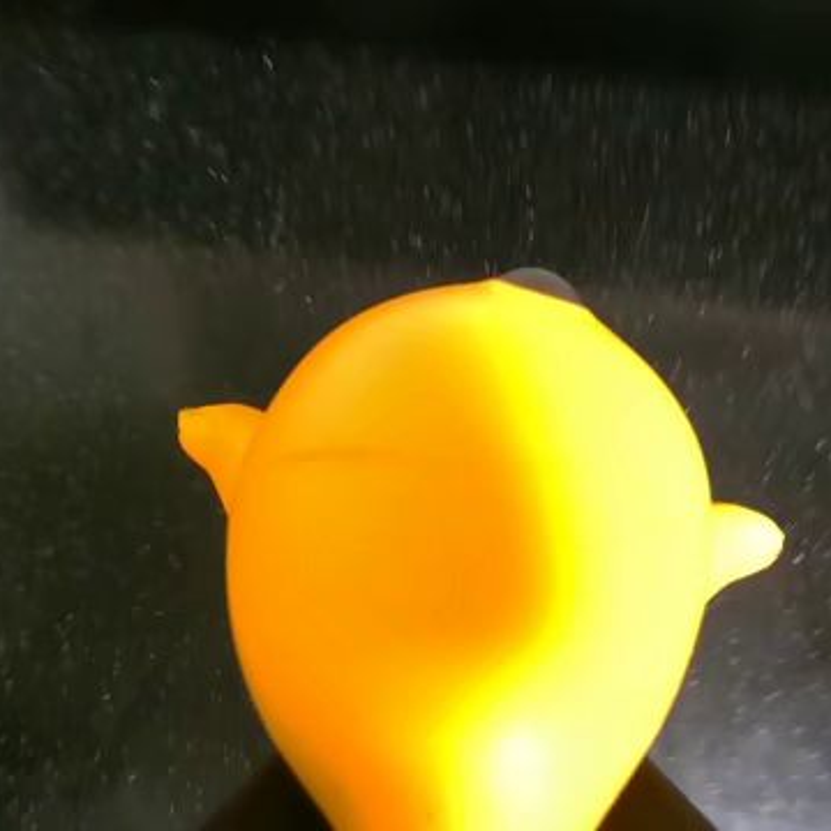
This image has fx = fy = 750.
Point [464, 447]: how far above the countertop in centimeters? roughly 14.1 cm
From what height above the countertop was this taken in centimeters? roughly 20.7 cm
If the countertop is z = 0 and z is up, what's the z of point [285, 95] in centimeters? roughly 0.0 cm
